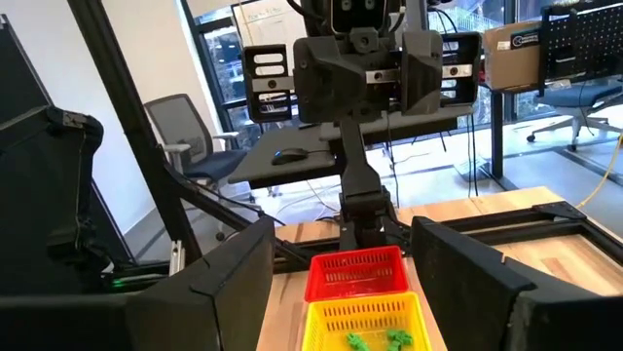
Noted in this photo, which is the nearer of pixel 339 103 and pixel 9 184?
pixel 339 103

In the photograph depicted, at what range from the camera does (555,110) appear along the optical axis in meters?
3.00

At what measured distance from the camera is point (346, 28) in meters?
0.25

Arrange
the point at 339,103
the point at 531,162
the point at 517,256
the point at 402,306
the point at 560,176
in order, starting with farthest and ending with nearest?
the point at 531,162, the point at 560,176, the point at 517,256, the point at 402,306, the point at 339,103

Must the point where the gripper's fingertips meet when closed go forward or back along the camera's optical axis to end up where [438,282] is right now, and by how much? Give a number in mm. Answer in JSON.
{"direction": "back", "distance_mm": 23}

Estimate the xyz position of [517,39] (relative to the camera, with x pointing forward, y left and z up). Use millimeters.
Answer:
(1878, -1204, 816)

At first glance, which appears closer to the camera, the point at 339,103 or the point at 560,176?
the point at 339,103

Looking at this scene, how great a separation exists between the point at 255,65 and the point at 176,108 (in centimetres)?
262.8

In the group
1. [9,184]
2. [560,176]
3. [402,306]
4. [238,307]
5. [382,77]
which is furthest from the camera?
[560,176]

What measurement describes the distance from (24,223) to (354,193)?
2.06m

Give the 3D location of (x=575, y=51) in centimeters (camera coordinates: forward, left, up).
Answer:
(176.7, -146.5, 70.2)

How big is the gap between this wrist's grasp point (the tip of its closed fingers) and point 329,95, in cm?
13.5

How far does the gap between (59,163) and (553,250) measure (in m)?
0.94

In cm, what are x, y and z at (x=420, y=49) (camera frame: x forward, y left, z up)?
(21.8, -7.1, 8.8)

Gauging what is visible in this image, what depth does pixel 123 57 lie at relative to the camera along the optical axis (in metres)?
0.51

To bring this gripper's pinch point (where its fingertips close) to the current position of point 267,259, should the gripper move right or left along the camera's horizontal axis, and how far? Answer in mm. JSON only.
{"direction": "left", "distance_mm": 25}

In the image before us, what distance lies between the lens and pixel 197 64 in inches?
131.17

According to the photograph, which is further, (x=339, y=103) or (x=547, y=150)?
(x=547, y=150)

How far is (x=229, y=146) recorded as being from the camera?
290.8cm

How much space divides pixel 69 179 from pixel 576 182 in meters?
2.81

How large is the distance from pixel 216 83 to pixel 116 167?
4.509 feet

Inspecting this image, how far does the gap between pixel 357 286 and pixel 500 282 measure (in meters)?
0.51

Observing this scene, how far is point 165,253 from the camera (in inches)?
97.81

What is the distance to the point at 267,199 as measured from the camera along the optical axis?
2.97 m

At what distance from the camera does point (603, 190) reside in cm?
204.5

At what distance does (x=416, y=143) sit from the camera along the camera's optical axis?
353.6 cm

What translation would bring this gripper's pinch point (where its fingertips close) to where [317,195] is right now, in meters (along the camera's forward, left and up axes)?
(2.684, 0.006, -0.161)
